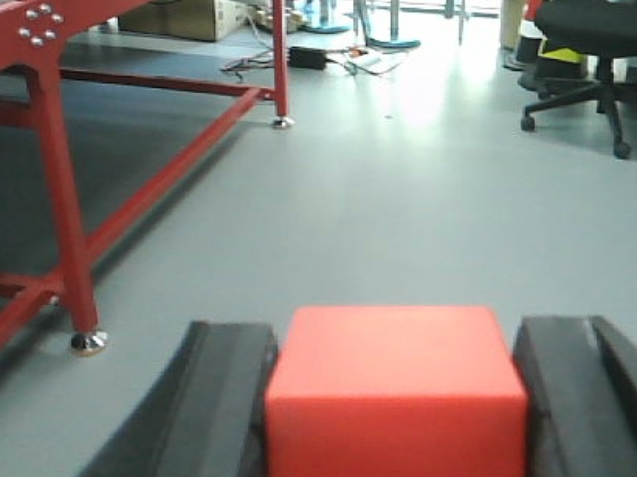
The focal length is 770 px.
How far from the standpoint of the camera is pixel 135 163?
2586mm

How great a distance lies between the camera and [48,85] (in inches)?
55.77

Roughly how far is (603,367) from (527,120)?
2824 millimetres

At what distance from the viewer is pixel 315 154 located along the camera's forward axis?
2.64 m

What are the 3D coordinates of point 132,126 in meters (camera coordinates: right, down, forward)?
(-0.671, -0.409, 2.856)

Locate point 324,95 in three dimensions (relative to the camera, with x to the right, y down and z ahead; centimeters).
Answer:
(2.0, -58.8, 315.7)

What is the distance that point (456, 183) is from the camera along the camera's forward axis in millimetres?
2424

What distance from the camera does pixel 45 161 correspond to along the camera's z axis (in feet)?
4.95

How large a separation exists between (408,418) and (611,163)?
2.65m

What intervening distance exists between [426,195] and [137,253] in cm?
85.5

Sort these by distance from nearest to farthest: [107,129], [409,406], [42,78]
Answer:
[409,406] → [42,78] → [107,129]

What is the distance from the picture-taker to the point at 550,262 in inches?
79.28

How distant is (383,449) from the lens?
0.312 ft

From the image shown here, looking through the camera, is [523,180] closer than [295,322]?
No

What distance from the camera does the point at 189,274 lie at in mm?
1998

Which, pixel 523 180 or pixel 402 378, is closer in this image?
pixel 402 378

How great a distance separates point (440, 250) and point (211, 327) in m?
2.00

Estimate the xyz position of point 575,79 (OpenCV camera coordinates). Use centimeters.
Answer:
(105.8, -65.4, 310.3)

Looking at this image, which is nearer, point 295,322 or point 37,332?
point 295,322

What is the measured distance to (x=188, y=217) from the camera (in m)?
2.26

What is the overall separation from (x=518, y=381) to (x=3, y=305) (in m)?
1.89

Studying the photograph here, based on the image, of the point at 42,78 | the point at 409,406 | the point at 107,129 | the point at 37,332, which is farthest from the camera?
the point at 107,129

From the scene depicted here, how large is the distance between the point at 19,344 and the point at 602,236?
4.866 ft
